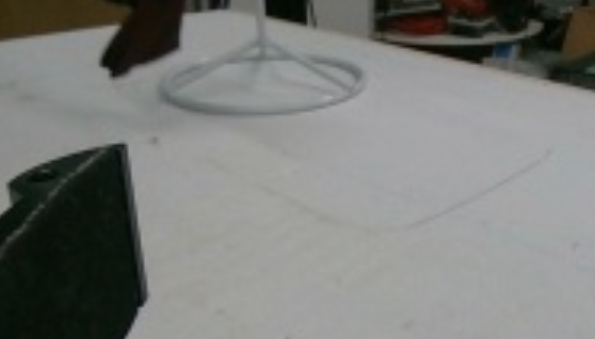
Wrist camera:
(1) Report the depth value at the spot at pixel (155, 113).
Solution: It's roughly 42.9 cm from the lens.
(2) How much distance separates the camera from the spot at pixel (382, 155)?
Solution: It's roughly 35.4 cm from the lens.
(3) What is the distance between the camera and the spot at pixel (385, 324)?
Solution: The spot at pixel (385, 324) sits about 22.4 cm away.
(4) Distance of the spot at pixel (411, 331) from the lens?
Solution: It's 21.9 cm away.
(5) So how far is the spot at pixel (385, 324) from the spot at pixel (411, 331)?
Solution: Roughly 0.9 cm in a straight line.
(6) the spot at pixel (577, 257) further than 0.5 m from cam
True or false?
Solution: false
